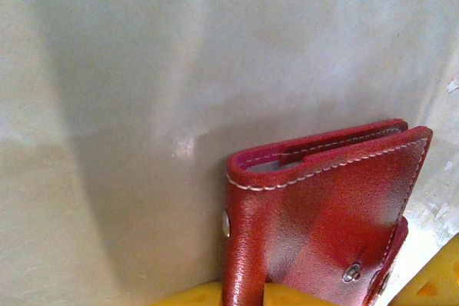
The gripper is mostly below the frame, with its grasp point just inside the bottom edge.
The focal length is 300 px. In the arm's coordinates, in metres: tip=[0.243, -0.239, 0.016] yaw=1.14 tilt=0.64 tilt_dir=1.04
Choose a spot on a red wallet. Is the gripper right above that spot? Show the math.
Red wallet: at (330, 207)
Spot straight below the gripper: (243, 297)
Error right in the picture ≈ 0.022 m
Error up in the picture ≈ 0.030 m
Picture right, in the arm's axes = (cos(yaw), sin(yaw)) = (cos(1.14), sin(1.14)) = (0.418, 0.909)
Picture up, in the arm's axes = (-sin(yaw), cos(yaw)) = (-0.909, 0.418)
Move = error right * picture right + error up * picture up = 0.022 * (0.418, 0.909) + 0.030 * (-0.909, 0.418) = (-0.018, 0.033) m
New position = tip + move = (0.243, -0.239) + (-0.018, 0.033) = (0.225, -0.206) m
Distance to move = sqrt((-0.018)^2 + 0.033^2) = 0.038 m
Lined up (within 0.02 m)? 0.038 >= 0.02, so no
